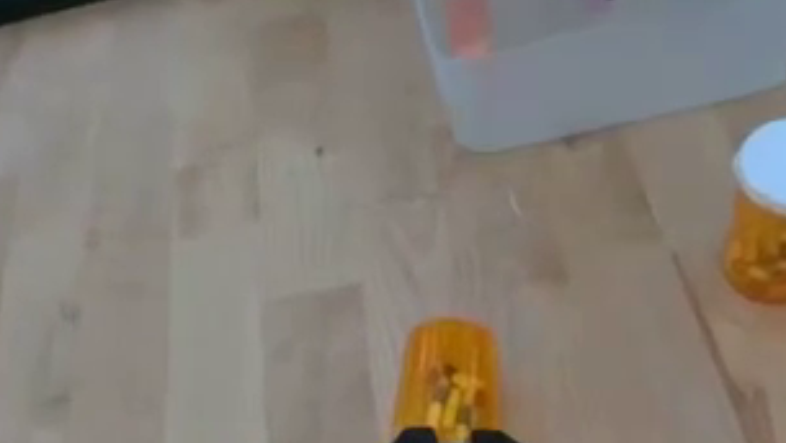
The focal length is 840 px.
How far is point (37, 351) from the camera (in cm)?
40.4
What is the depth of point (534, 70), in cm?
37.8
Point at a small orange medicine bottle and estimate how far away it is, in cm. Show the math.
Position in the image: (452, 364)
Edge pixels: (395, 418), (498, 418)
Apparent size = 498 - 395 = 103 px
Actual size ~ 4.0 cm
Depth = focal length * actual size / apparent size = 840 * 4.0 / 103 = 32.6 cm
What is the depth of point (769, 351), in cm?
33.4
